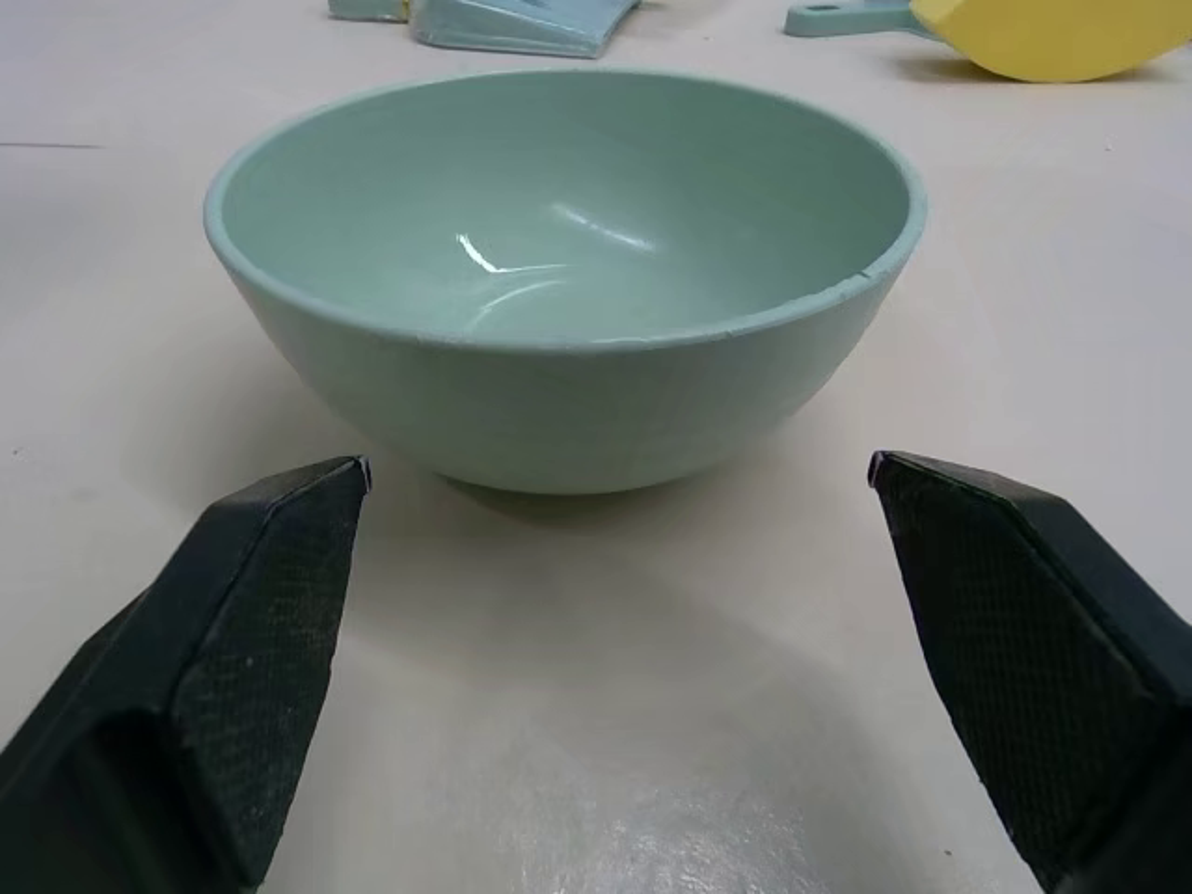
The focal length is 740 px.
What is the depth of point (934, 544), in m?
0.087
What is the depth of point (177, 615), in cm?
6.1
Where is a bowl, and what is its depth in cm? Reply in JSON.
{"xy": [559, 280], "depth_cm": 20.0}
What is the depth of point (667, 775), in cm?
11.3
